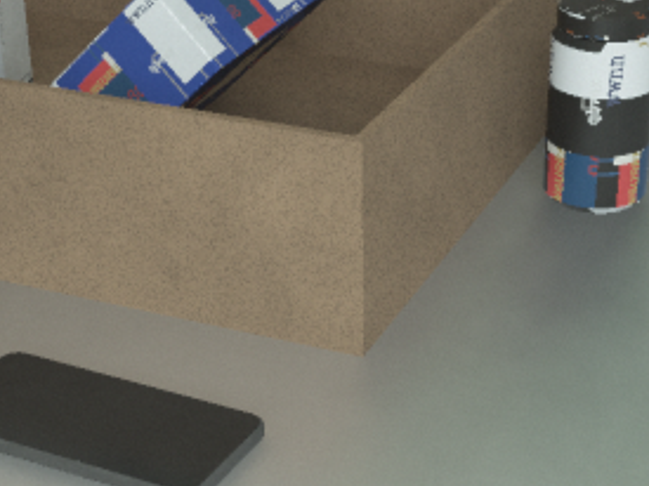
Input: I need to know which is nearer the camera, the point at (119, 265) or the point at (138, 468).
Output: The point at (138, 468)
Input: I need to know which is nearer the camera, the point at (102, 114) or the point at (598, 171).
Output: The point at (102, 114)
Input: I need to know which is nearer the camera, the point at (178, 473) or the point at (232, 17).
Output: The point at (178, 473)
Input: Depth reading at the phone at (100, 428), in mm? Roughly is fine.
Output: Roughly 775 mm
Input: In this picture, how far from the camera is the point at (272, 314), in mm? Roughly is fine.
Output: Roughly 859 mm
